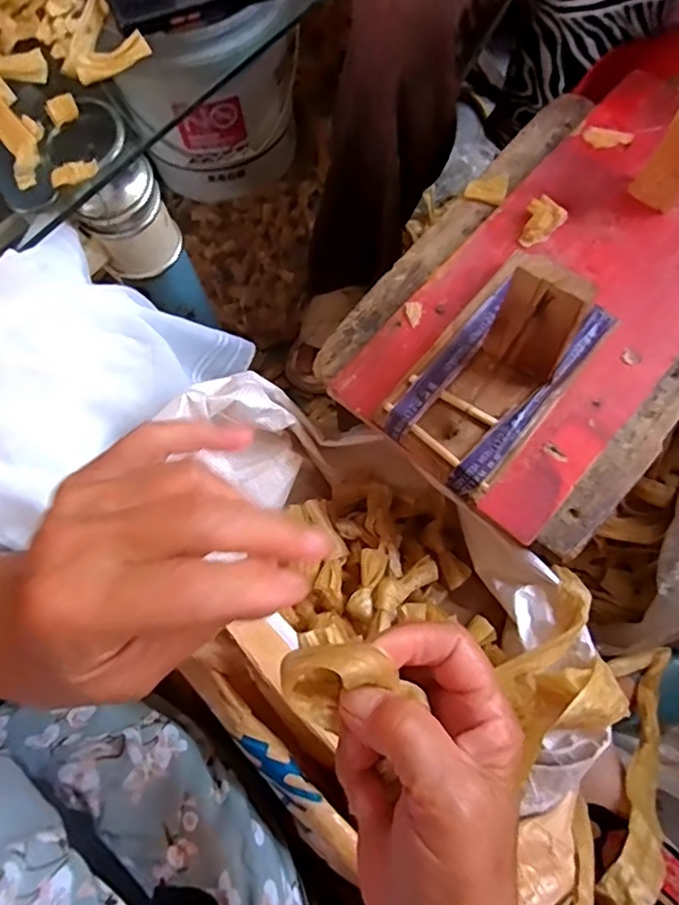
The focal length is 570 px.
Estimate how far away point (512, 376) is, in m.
0.305
